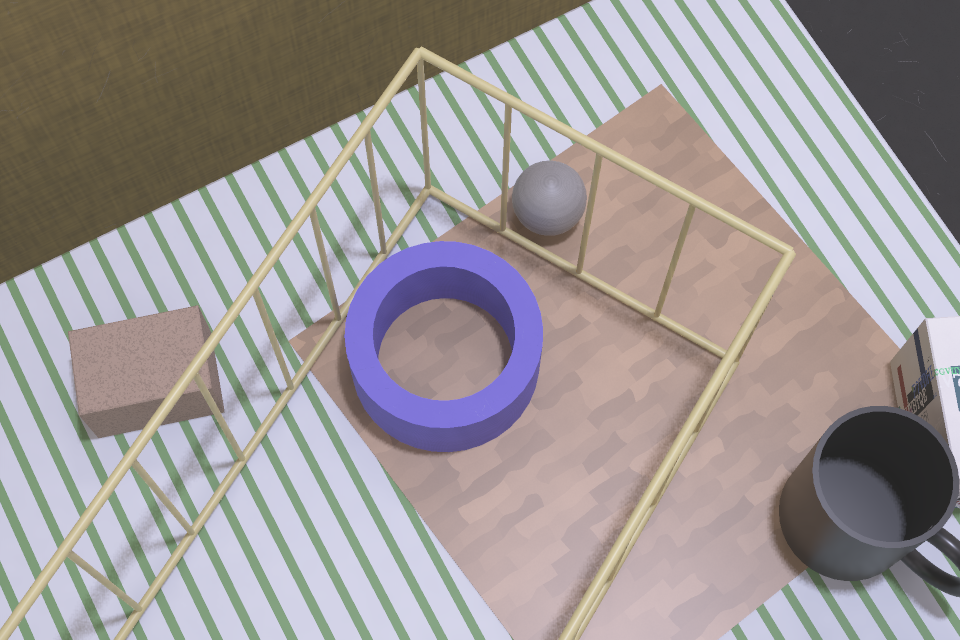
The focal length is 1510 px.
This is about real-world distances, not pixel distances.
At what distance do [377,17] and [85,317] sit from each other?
0.37 metres

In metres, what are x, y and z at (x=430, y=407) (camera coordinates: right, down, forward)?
(-0.026, 0.046, 0.790)

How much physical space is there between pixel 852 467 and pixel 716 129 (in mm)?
218

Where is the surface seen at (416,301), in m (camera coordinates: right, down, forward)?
(-0.036, -0.010, 0.856)

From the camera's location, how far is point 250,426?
2.745ft

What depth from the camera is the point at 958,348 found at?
30.57 inches

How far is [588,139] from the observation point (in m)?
0.72

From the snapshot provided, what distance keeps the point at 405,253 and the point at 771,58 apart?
10.60 inches

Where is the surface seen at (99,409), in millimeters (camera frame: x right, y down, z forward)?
(-200, 47, 792)

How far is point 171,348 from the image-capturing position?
2.636ft

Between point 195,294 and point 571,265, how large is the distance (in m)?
0.22

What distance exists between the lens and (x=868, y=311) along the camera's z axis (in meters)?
0.86

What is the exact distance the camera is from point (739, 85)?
0.91 meters

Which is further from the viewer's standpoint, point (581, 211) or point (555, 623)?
point (581, 211)

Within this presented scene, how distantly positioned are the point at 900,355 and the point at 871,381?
25mm

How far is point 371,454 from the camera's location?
2.727ft

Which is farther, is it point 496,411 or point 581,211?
point 581,211

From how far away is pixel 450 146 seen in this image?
89.7cm

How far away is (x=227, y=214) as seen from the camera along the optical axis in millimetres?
881

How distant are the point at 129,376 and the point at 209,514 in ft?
0.28
